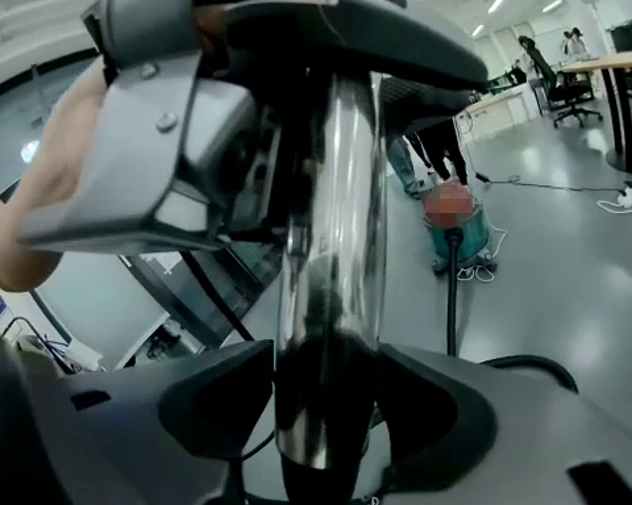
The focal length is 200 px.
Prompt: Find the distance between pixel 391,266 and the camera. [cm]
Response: 147.0 centimeters

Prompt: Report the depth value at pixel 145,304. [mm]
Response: 1636 millimeters

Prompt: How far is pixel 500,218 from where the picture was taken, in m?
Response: 1.065 meters

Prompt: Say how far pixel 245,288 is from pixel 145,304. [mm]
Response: 1149 millimeters

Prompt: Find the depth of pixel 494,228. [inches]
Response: 41.3 inches

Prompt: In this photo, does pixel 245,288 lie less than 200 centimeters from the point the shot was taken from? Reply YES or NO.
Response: NO

